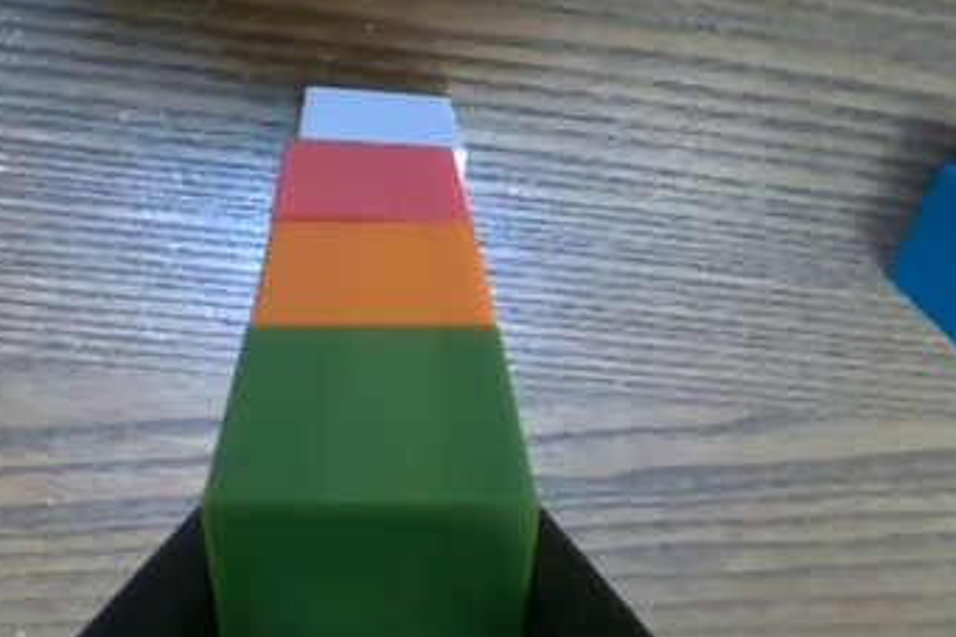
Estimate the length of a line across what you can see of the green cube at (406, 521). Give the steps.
Actual size: about 2.7 cm
Opposite edges: (206, 523), (536, 520)
Apparent size = sqrt((536 - 206)^2 + (523 - 520)^2) = 330 px
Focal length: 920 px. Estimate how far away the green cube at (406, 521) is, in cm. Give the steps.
Distance = focal length * actual size / apparent size = 920 * 2.7 / 330 = 7.5 cm
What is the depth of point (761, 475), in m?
0.208
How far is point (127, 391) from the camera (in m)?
0.190
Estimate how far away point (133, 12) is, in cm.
15.4
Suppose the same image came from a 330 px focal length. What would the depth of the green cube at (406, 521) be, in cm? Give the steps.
Distance = focal length * actual size / apparent size = 330 * 2.7 / 330 = 2.7 cm
